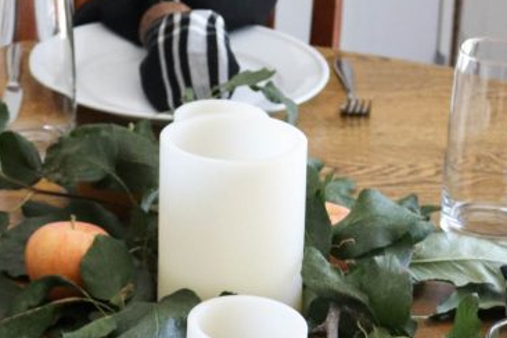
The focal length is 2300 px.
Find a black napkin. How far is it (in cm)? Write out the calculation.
Position in the image: (184, 32)
Edges: (75, 24), (276, 4)
Span in pixels = sqrt((276 - 75)^2 + (24 - 4)^2) = 202 px
True span ≈ 15.5 cm
Distance = focal length * true span / span in pixels = 2300 * 15.5 / 202 = 176.5 cm
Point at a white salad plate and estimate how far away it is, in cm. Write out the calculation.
Position in the image: (123, 63)
Edges: (33, 71), (328, 68)
Span in pixels = sqrt((328 - 33)^2 + (71 - 68)^2) = 295 px
True span ≈ 23.3 cm
Distance = focal length * true span / span in pixels = 2300 * 23.3 / 295 = 181.7 cm
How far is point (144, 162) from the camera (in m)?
1.488
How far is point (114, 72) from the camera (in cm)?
180.6
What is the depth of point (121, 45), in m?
1.860
